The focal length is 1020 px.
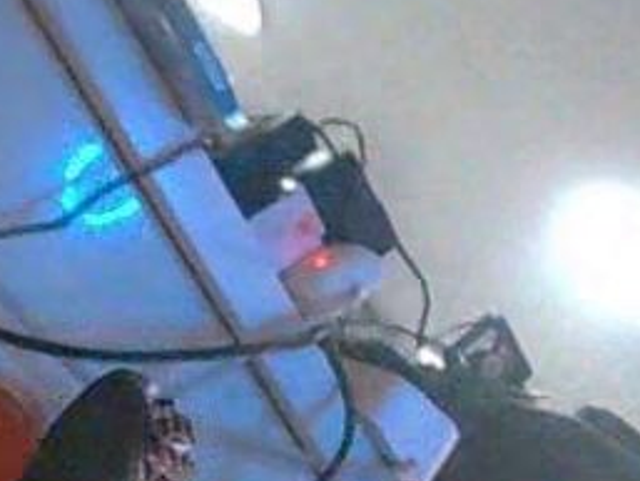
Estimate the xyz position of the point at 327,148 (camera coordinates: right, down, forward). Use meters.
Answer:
(0.004, -0.064, 0.731)

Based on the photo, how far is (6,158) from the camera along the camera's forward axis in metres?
0.558

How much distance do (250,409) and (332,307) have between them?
0.280 feet

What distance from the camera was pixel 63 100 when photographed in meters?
0.568

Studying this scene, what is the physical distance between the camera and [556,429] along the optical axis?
95 mm

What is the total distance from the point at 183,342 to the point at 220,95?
0.507 feet

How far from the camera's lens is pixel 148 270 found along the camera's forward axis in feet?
1.969

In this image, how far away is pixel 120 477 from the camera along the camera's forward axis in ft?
0.254

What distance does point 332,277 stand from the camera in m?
0.676

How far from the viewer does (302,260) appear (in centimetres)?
69.9

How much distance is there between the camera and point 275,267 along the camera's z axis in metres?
0.690

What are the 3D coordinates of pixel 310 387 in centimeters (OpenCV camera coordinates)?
(-0.7, 9.6, 64.5)

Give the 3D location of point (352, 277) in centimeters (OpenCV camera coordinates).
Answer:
(2.1, 2.6, 67.5)

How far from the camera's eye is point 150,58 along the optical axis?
1.883 ft
